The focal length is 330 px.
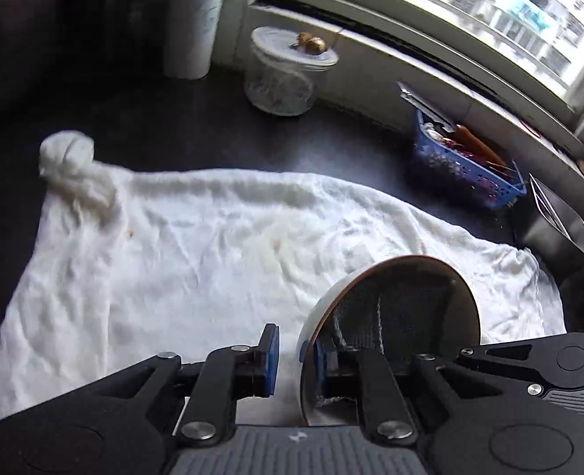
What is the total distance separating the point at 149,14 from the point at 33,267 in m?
0.370

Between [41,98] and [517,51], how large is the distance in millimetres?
698

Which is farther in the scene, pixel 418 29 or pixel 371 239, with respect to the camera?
pixel 418 29

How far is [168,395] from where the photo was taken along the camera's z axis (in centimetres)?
7.5

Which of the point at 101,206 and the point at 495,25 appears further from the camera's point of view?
the point at 495,25

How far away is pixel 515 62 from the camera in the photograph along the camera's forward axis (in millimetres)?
402

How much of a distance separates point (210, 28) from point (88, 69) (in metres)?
0.186

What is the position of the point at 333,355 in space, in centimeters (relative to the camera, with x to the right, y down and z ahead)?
(1.3, 3.9, 10.5)

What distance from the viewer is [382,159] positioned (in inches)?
15.31

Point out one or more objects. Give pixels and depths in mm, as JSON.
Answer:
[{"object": "white towel", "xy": [165, 267], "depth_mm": 224}, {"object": "dark counter", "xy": [344, 150], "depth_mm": 379}, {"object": "blue basket", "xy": [465, 173], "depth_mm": 355}]

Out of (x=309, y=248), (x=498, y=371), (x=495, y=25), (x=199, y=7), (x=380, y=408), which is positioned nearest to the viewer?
(x=380, y=408)

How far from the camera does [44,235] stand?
201 mm

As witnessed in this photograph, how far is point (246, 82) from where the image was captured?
374 mm

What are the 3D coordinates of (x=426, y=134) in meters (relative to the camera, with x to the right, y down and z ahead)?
(0.150, -0.117, 0.342)

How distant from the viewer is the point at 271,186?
11.39 inches

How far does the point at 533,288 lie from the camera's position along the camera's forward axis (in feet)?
1.026

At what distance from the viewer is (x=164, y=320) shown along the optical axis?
19.9 cm

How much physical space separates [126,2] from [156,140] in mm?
260
